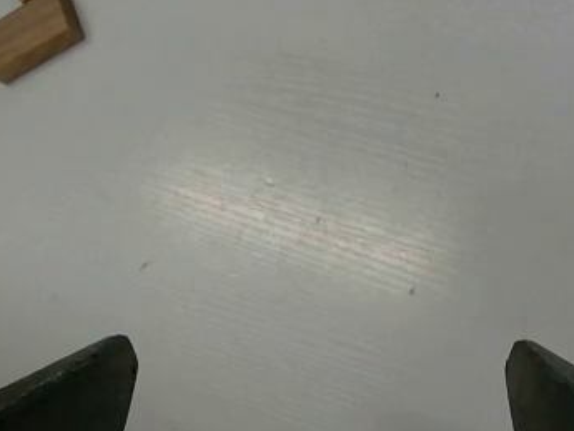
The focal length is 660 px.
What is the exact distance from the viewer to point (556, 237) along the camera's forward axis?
28.9 centimetres

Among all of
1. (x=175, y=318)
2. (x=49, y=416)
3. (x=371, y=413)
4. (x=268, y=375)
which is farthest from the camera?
(x=175, y=318)

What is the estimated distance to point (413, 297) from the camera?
306 mm

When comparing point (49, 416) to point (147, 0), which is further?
point (147, 0)

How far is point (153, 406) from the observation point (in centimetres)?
34.1

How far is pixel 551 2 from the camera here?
309 mm

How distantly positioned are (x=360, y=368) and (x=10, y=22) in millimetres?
283

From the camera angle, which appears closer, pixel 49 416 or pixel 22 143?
pixel 49 416

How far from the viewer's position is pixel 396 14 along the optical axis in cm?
33.5

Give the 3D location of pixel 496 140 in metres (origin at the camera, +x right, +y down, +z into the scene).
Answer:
(0.100, -0.035, 0.306)

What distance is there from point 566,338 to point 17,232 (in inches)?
11.98

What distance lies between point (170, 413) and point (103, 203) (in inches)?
4.79

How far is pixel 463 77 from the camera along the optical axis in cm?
31.7

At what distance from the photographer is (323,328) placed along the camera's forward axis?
31.8 centimetres

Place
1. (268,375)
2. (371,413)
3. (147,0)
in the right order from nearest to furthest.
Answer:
(371,413), (268,375), (147,0)

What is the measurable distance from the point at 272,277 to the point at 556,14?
0.187 meters

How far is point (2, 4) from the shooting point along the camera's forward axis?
1.388 ft

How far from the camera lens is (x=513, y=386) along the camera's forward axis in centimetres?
13.8

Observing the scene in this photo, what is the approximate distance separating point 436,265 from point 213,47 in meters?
0.170

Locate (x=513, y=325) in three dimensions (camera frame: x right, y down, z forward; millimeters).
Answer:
(103, 50, 288)

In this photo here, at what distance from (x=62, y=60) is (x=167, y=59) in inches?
2.72

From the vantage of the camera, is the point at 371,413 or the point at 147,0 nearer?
the point at 371,413

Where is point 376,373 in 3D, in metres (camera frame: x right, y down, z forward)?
(0.043, 0.076, 0.305)
